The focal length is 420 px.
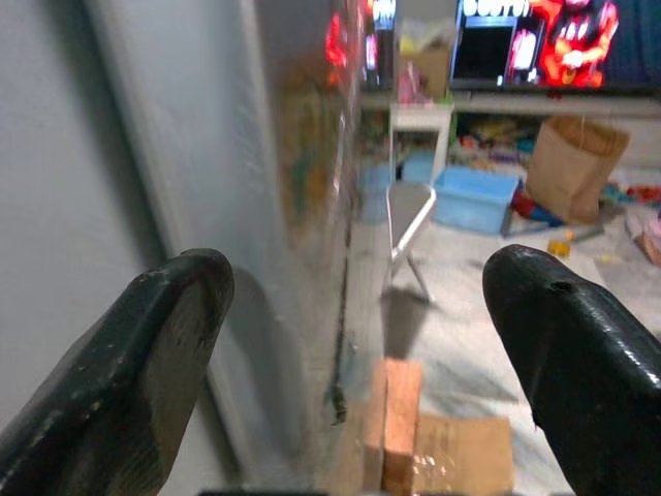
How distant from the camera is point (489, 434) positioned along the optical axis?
36.89 inches

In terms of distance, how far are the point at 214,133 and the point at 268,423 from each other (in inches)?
4.05

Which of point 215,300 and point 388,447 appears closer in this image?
point 215,300

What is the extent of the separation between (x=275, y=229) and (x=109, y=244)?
0.159ft

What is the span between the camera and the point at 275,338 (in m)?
0.121

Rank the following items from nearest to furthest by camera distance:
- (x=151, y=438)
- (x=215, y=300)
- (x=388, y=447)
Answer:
(x=151, y=438), (x=215, y=300), (x=388, y=447)

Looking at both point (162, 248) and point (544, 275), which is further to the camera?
point (162, 248)

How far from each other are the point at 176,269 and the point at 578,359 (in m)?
0.071

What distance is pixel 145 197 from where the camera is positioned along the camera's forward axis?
0.361 ft

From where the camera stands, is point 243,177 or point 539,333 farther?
point 243,177

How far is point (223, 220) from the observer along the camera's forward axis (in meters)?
0.108

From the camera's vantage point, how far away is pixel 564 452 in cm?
7.3

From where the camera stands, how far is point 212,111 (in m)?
0.095

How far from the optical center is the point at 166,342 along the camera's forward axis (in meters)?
0.068

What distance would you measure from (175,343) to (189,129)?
5.1 cm

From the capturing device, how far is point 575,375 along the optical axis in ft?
0.223

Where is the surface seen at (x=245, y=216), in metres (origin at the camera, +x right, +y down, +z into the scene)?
(-0.022, -0.008, 0.106)

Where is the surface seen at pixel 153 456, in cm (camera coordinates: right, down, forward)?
(-2.8, 3.3, 6.7)

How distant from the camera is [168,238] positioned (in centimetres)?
11.4

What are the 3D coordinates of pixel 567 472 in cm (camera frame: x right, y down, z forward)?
(4.1, 3.9, 7.3)

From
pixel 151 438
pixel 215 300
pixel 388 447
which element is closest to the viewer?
pixel 151 438

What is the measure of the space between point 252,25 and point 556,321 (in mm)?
82
